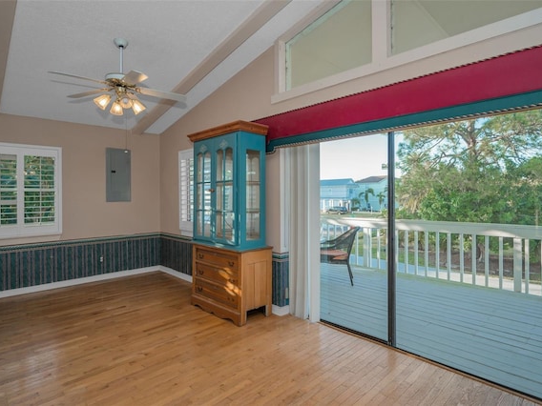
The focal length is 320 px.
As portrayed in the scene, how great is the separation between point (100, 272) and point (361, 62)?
5298 mm

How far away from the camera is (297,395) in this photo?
7.97ft

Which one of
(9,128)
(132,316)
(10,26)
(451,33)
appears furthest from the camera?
(9,128)

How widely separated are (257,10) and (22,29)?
2.39 meters

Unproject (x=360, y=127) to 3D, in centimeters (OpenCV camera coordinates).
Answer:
(84, -71, 303)

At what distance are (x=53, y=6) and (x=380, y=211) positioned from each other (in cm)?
373

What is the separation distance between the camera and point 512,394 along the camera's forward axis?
7.90 feet

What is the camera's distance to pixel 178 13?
10.9 ft

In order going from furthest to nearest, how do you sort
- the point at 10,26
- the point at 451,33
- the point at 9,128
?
the point at 9,128 > the point at 10,26 > the point at 451,33

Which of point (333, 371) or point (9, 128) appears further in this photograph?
point (9, 128)

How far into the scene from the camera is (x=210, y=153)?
420 cm

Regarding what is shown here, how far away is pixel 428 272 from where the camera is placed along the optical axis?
12.4ft

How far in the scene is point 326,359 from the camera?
9.62ft

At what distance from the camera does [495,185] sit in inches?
116

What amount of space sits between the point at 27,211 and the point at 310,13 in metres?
4.92

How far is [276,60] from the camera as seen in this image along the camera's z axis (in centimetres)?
397

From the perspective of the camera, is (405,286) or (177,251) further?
(177,251)

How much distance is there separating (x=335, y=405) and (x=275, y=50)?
3750mm

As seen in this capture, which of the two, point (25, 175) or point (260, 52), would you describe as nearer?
point (260, 52)

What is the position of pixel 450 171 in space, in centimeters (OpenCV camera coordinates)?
(183, -32, 329)

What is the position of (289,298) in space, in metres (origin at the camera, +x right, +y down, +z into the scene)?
(0.23, 1.19, 4.01)

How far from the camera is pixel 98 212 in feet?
18.7

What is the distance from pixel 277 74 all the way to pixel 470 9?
2066 mm
